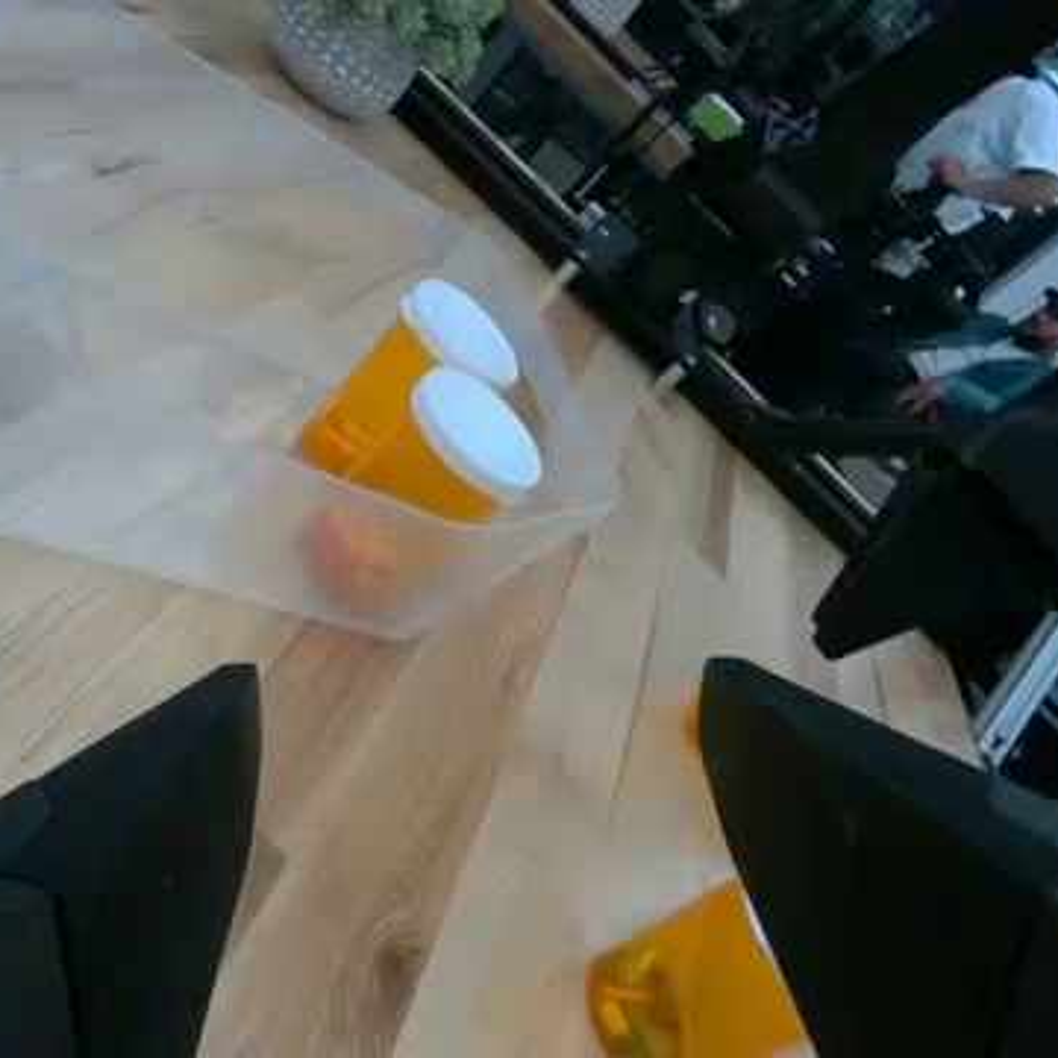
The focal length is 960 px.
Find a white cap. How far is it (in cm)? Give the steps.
Position in the image: (471, 427)
Opposite edges: (422, 379), (530, 487)
Size in pixels = sqrt((530 - 422)^2 + (487 - 379)^2) = 153 px
Actual size: about 4.3 cm
Depth = focal length * actual size / size in pixels = 960 * 4.3 / 153 = 27.0 cm
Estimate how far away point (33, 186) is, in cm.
33.9
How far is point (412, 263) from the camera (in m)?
0.527
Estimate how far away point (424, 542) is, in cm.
25.5
